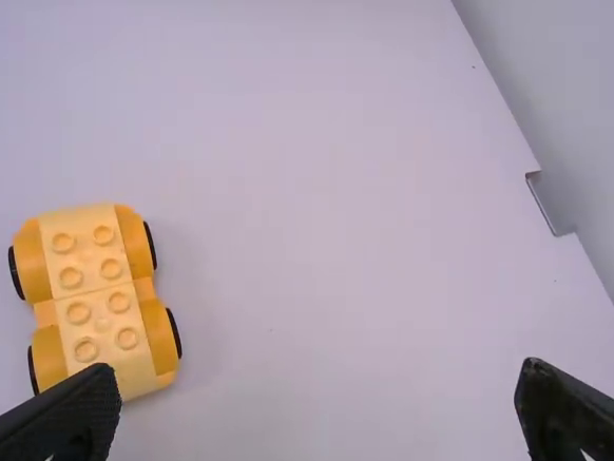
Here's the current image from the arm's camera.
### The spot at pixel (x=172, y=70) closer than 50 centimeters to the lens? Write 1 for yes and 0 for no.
1

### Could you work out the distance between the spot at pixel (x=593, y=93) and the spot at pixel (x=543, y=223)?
12.6 centimeters

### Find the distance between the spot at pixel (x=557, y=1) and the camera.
38.0 centimeters

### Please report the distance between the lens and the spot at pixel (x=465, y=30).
44.3 centimeters

